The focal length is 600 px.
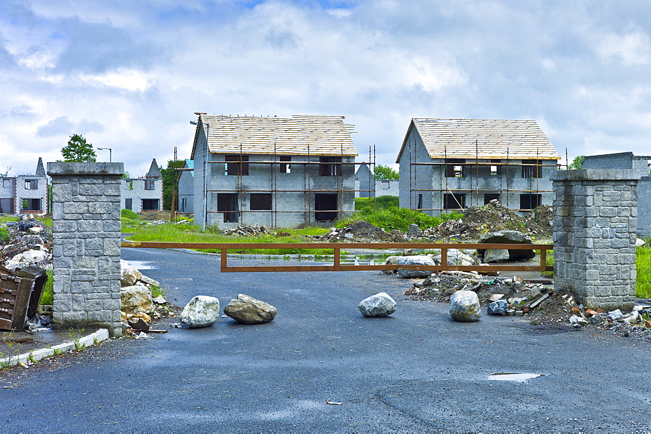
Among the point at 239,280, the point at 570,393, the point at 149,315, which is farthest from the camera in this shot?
the point at 239,280

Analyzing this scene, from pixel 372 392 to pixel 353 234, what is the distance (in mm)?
26271

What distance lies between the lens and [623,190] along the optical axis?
11539 mm

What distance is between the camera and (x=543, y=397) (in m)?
6.73

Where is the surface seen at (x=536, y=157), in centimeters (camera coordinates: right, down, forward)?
(1591, -451, 4484)

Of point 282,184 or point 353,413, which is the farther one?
point 282,184

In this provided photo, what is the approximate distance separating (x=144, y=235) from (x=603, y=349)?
85.5ft

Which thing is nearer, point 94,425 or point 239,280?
point 94,425

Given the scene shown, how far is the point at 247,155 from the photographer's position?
41.5 meters

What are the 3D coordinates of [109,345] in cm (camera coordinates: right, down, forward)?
(-334, 200, 923)

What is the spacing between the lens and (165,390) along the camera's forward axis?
6.89 m

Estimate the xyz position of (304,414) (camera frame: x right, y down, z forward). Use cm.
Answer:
(-21, 202, 608)

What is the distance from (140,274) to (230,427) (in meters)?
8.41

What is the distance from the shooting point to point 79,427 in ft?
18.8

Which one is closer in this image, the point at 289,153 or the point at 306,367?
the point at 306,367

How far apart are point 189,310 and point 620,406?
7.23m

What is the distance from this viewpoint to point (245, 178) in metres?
41.5

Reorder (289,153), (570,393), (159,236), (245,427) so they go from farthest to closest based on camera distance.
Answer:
1. (289,153)
2. (159,236)
3. (570,393)
4. (245,427)

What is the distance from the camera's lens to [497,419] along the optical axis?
19.7 feet

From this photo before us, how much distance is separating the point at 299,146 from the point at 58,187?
109 ft

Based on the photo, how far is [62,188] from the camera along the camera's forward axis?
9609 millimetres

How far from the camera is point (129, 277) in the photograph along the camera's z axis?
497 inches

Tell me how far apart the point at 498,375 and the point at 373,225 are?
2723cm
